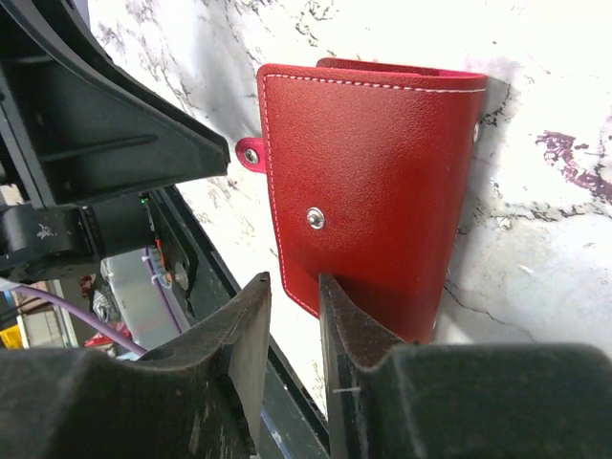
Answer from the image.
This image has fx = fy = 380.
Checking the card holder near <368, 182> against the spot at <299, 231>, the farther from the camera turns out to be the spot at <299, 231>.
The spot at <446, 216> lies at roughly 0.12 m from the camera.
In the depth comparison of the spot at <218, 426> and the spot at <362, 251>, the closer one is the spot at <218, 426>.
